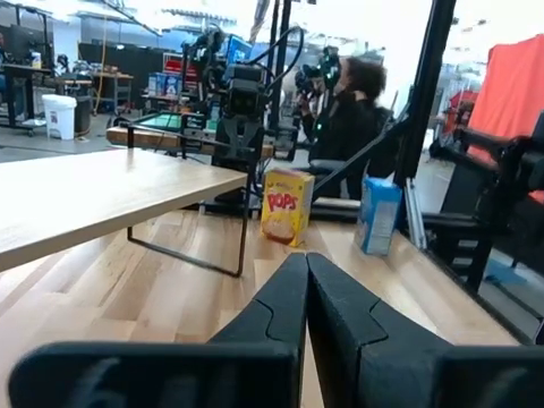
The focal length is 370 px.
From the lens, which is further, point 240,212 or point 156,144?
point 156,144

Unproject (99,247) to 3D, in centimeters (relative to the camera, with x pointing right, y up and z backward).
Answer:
(-25.9, -6.6, -55.1)

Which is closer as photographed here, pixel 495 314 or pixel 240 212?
pixel 495 314

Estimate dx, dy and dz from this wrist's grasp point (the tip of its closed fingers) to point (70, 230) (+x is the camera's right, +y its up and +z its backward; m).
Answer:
(-0.147, 0.002, -0.139)

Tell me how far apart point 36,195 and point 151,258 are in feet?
0.82

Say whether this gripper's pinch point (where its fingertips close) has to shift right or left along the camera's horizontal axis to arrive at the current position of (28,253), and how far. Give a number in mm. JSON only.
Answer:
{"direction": "left", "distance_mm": 160}

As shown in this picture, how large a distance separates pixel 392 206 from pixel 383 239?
60 mm

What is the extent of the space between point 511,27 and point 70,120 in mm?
5087

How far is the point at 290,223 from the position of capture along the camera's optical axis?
2.051 ft

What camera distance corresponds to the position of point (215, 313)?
16.84 inches

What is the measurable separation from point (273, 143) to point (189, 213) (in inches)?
9.70

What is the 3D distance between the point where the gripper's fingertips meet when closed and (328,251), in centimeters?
54.4

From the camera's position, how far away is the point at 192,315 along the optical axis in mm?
418

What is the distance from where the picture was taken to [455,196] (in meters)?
3.66

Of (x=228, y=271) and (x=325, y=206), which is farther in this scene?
(x=325, y=206)

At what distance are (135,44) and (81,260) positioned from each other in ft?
16.17

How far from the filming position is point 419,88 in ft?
2.36

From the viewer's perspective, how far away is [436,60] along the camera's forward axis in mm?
703

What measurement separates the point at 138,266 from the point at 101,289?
6.9 cm

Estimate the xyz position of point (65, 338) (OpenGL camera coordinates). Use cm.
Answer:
(-20.2, -13.2, -35.7)

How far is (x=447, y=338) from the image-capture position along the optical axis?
0.43m

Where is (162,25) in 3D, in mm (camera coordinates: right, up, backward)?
(-1378, 2254, -4647)

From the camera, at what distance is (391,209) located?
619mm

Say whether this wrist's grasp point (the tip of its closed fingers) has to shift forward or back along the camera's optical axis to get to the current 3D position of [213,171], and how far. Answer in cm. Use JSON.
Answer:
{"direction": "forward", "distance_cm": 35.0}

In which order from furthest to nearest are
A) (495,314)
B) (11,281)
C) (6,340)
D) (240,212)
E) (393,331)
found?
(240,212) → (495,314) → (11,281) → (6,340) → (393,331)

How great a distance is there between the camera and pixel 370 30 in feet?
14.01

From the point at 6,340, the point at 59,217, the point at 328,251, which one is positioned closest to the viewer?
the point at 59,217
